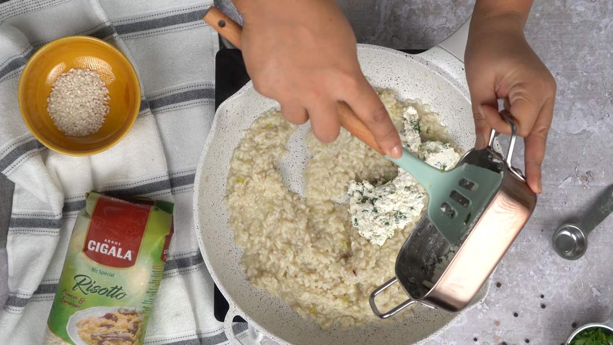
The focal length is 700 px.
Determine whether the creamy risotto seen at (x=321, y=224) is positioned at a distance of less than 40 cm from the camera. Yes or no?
no
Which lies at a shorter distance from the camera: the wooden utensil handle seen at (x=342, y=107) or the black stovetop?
the wooden utensil handle
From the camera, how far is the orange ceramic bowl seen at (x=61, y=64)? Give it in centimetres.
73.1 cm
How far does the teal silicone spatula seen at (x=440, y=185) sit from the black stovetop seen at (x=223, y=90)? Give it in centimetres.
27.2 cm
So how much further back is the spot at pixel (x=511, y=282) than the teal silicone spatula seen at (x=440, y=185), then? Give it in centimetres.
18.0 cm
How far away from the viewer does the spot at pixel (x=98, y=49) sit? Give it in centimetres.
72.8 cm
